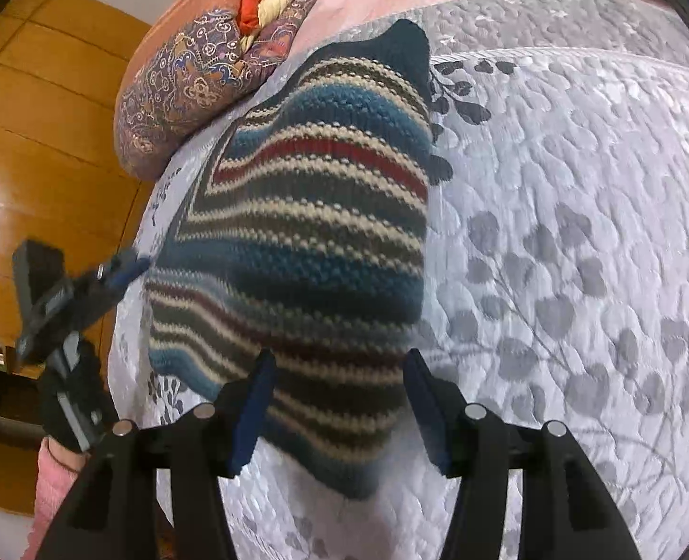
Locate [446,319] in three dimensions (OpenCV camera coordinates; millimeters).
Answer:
(61, 23, 164)

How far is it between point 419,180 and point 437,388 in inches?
4.05

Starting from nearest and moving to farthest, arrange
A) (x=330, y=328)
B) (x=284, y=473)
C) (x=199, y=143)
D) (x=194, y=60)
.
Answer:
(x=330, y=328)
(x=284, y=473)
(x=194, y=60)
(x=199, y=143)

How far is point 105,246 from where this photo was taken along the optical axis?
1.264 m

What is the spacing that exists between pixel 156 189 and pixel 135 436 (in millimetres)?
841

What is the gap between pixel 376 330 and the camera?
0.130 metres

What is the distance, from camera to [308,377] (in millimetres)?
134

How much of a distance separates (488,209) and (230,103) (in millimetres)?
497

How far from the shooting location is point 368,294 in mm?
128

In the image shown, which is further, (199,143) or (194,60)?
(199,143)

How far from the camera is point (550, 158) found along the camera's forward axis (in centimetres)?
14.0

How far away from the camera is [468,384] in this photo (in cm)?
14.6

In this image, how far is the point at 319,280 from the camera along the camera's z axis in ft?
0.420

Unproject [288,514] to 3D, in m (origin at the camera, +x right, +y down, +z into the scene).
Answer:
(-0.049, 0.206, 0.191)

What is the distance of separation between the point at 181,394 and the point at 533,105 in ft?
1.556

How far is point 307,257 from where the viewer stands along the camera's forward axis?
128 millimetres

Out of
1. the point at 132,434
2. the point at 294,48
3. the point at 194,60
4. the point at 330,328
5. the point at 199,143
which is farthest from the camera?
the point at 199,143

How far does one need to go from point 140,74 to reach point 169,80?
4.37 inches

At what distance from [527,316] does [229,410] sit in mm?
150

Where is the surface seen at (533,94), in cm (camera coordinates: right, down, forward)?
(14.1, -13.8, 14.9)

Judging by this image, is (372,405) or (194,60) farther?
(194,60)

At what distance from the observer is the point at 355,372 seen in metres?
0.130

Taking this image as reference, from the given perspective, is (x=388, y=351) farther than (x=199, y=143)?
No
